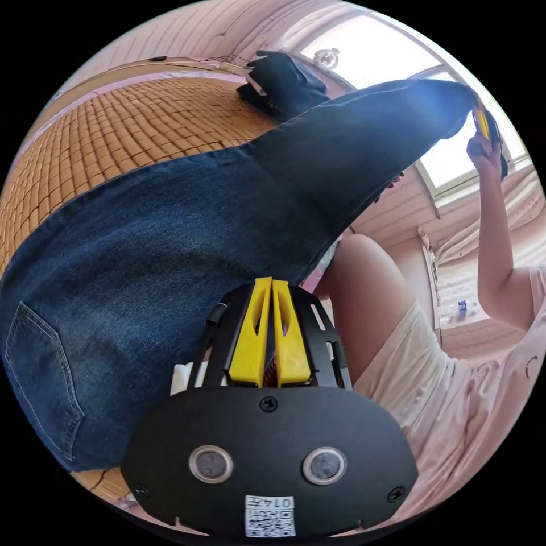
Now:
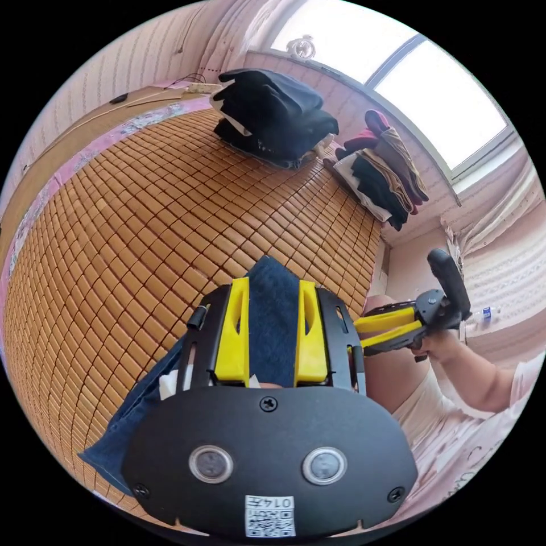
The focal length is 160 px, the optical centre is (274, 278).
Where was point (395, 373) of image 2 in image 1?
[380, 291]
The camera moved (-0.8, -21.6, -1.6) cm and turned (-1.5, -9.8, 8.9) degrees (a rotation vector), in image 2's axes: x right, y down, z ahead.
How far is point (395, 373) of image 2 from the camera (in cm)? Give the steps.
In image 1: (380, 291)
Lens distortion: too large to triangulate
Depth by eye ≈ 24.3 cm
